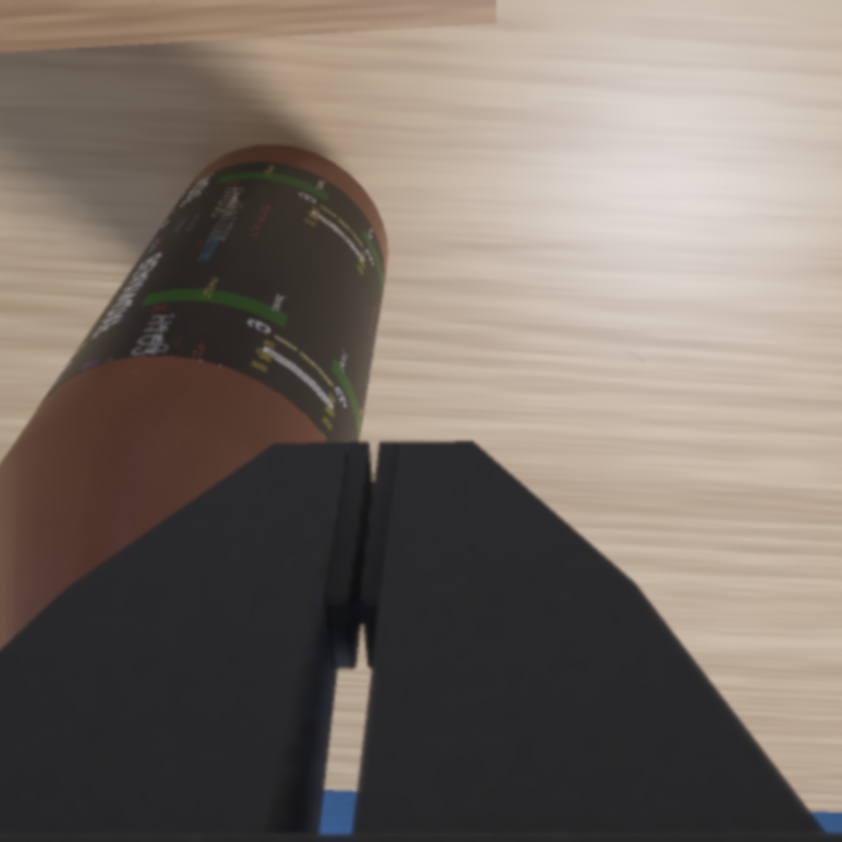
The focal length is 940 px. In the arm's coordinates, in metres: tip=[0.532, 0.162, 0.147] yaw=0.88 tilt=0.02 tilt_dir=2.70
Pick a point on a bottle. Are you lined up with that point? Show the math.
Bottle: at (192, 371)
Spot straight below the gripper: (432, 47)
Offset right in the picture ≈ -0.041 m
Offset up in the picture ≈ -0.026 m
Picture right, in the arm's axes = (cos(yaw), sin(yaw)) = (cos(0.88), sin(0.88)) = (0.637, 0.771)
Picture up, in the arm's axes = (-sin(yaw), cos(yaw)) = (-0.771, 0.637)
Move = offset right × picture right + offset up × picture up = -0.041 × (0.637, 0.771) + (-0.026) × (-0.771, 0.637) = (-0.006, -0.048) m
New position = tip + move = (0.532, 0.162) + (-0.006, -0.048) = (0.526, 0.114) m
Distance to move = √((-0.006)² + (-0.048)²) = 0.048 m
Lined up (within 0.02 m)? 0.048 ≥ 0.02, so no
